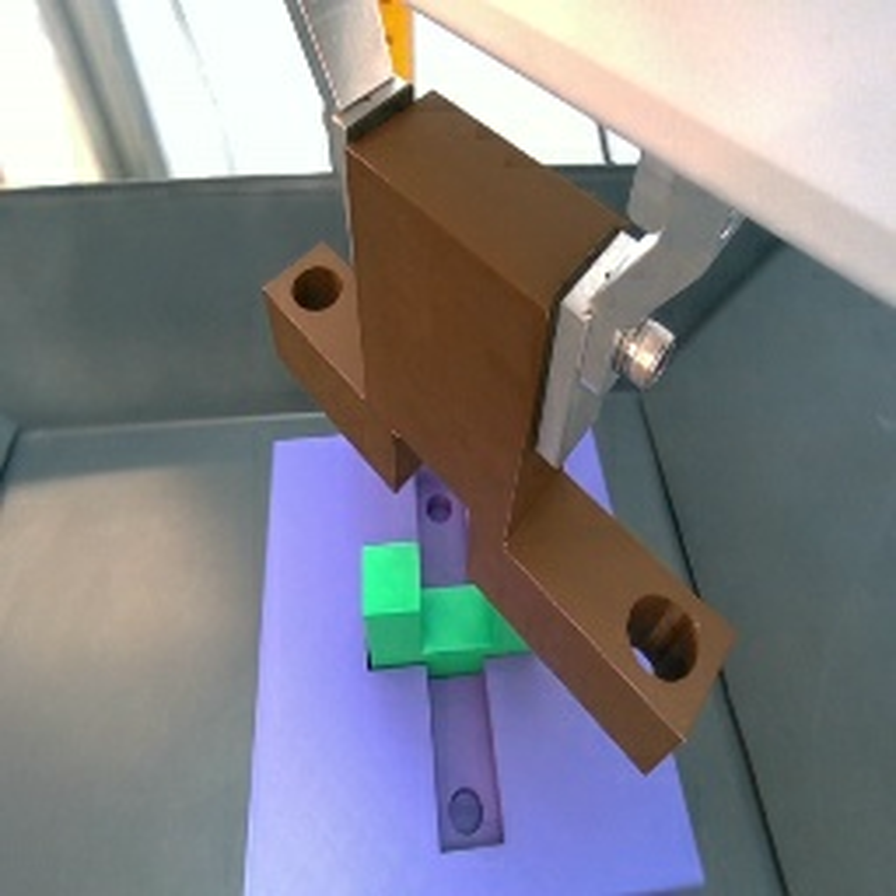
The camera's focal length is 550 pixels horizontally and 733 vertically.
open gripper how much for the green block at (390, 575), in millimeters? 27 millimeters
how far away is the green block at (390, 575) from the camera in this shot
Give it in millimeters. 285 millimeters
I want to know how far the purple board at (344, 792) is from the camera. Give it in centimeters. 28.6 centimeters
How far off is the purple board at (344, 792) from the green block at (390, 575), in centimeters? 9.0 centimeters
